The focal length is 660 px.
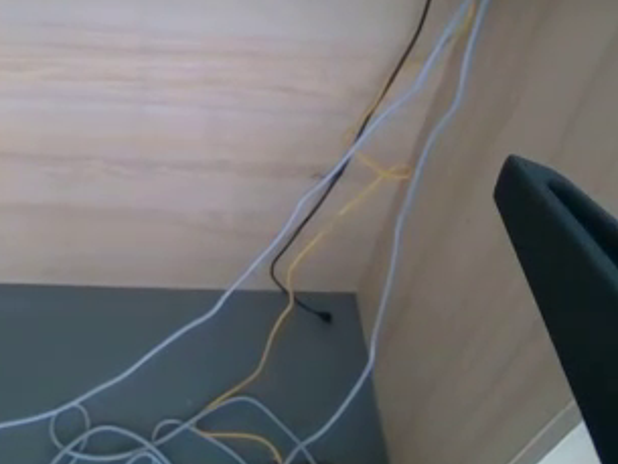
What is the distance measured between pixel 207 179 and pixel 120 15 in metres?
0.316

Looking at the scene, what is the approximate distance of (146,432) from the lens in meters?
1.076

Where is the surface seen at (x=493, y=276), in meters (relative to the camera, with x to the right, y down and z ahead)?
(0.214, 0.053, 0.853)

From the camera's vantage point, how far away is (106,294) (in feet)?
3.919

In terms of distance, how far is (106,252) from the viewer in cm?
116.3

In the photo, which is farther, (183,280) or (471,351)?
(183,280)

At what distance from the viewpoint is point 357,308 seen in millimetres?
1292

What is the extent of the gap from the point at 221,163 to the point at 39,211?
12.67 inches

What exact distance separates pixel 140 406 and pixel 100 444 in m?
0.088

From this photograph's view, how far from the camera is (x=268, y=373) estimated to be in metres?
1.181

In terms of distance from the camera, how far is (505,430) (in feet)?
2.705

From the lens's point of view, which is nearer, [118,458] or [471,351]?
[471,351]

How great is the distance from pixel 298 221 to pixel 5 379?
562 millimetres

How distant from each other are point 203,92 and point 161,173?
170 mm

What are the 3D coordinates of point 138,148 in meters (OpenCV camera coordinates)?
(-0.263, -0.126, 1.003)

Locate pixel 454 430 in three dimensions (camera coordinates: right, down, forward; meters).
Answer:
(0.185, 0.262, 0.942)

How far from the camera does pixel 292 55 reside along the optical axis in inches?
36.22

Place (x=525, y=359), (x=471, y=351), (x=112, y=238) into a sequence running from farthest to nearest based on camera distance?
(x=112, y=238)
(x=471, y=351)
(x=525, y=359)

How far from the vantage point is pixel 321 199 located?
3.710 ft

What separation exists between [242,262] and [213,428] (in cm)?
29.6

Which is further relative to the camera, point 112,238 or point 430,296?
point 112,238

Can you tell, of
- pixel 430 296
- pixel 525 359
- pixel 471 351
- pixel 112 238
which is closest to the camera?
pixel 525 359

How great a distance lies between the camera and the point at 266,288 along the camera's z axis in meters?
1.275
